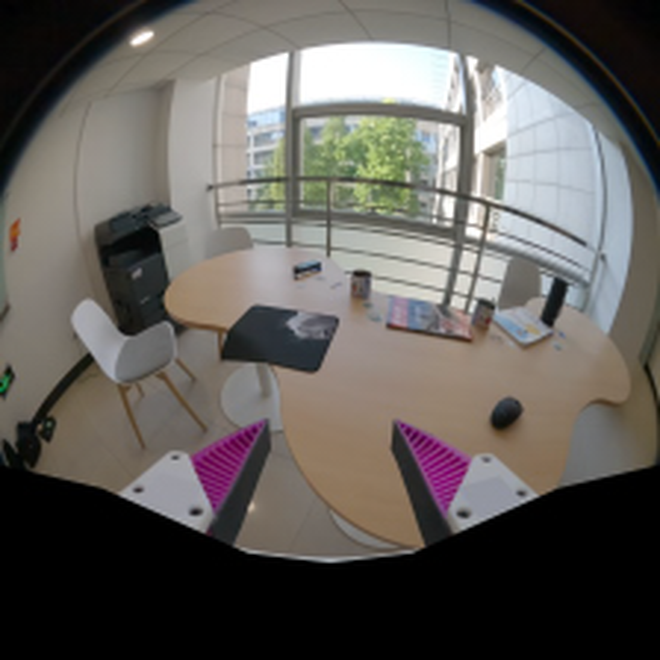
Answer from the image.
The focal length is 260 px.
| depth reading for pixel [181, 372] | 5 feet |
| pixel [187, 251] range from camera | 6 feet |
| closer to viewer pixel [257, 210] vs pixel [384, 467] | pixel [384, 467] |
| lens-to-pixel [511, 210] distance | 5 feet |
